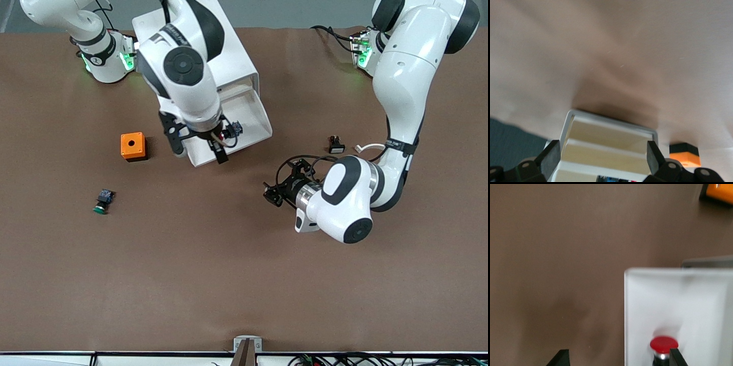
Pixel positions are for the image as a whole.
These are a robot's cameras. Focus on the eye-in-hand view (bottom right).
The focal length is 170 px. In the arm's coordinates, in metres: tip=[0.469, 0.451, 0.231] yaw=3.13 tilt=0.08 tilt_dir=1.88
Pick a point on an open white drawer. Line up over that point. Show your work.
Open white drawer: at (638, 315)
Going straight down, the gripper lands at: (622, 296)
Error right in the image ≈ 0.025 m
Error up in the image ≈ 0.011 m (measured in the arm's xy plane; from this camera angle, the point appears below the landing spot)
Image right, in the arm's axes = (cos(yaw), sin(yaw)) = (cos(3.13), sin(3.13)) = (-1.000, 0.012)
Image up, in the arm's axes = (-sin(yaw), cos(yaw)) = (-0.012, -1.000)
Move = error right · image right + error up · image up = 0.025 · (-1.000, 0.012) + 0.011 · (-0.012, -1.000) = (-0.025, -0.011) m
Goal = tip + move = (0.469, 0.451) + (-0.025, -0.011) = (0.444, 0.440) m
Length of the move = √((-0.025)² + (-0.011)²) = 0.027 m
Lined up before moving (within 0.02 m)? 0.027 ≥ 0.02, so no
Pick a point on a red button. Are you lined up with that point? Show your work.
Red button: at (663, 343)
Going straight down, the gripper lands at: (622, 296)
Error right in the image ≈ 0.057 m
Error up in the image ≈ -0.024 m
Image right, in the arm's axes = (cos(yaw), sin(yaw)) = (cos(3.13), sin(3.13)) = (-1.000, 0.012)
Image up, in the arm's axes = (-sin(yaw), cos(yaw)) = (-0.012, -1.000)
Move = error right · image right + error up · image up = 0.057 · (-1.000, 0.012) + (-0.024) · (-0.012, -1.000) = (-0.057, 0.025) m
Goal = tip + move = (0.469, 0.451) + (-0.057, 0.025) = (0.412, 0.476) m
Length of the move = √((-0.057)² + 0.025²) = 0.062 m
Lined up (within 0.02 m)? 0.062 ≥ 0.02, so no
